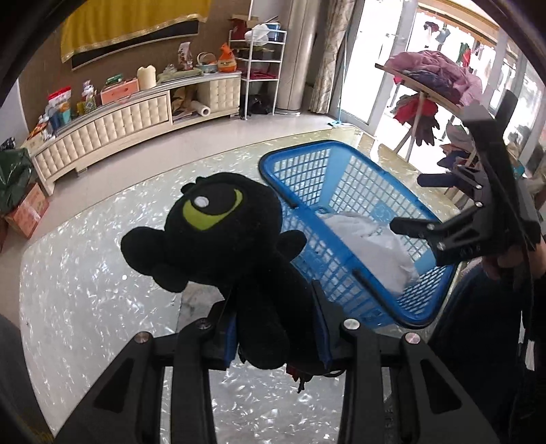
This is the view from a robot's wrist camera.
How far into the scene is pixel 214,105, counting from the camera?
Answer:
1368 millimetres
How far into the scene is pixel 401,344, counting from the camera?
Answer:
61 millimetres
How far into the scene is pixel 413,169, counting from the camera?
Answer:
579 millimetres
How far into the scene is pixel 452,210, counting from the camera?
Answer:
478 millimetres
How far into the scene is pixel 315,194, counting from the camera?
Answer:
361 millimetres
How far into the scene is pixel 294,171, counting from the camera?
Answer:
293 millimetres
